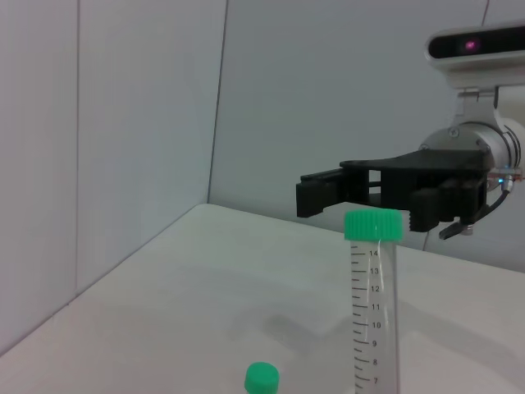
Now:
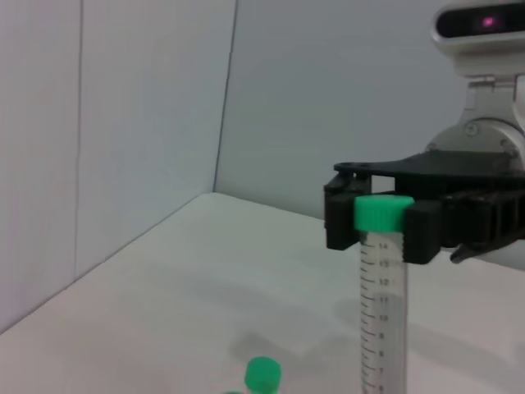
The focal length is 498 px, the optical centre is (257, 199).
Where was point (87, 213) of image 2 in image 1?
[86, 229]
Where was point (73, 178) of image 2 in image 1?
[72, 196]
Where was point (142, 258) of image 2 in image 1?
[141, 271]
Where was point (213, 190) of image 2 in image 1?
[207, 201]
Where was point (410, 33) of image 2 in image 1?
[394, 43]
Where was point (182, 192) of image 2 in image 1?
[178, 204]
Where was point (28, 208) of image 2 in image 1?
[30, 227]
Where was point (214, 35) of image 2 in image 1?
[204, 51]
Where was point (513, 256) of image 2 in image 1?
[501, 256]
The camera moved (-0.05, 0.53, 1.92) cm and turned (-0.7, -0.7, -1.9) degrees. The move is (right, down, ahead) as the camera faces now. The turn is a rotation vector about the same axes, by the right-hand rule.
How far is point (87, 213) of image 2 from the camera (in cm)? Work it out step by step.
Match in image 1: (86, 229)
Lens distortion: small
With the camera's turn undone = (86, 229) rotated by (0.7, 0.7, 1.9) degrees = (92, 217)
Shift in x = 92 - 87 = 5 px, too small to triangulate
Estimated depth ~ 53.4 cm
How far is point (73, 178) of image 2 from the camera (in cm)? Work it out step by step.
Match in image 1: (72, 196)
Lens distortion: small
With the camera's turn undone = (72, 196) rotated by (0.7, 0.7, 1.9) degrees = (79, 184)
Shift in x = 79 - 73 = 6 px, too small to triangulate
Estimated depth ~ 49.9 cm
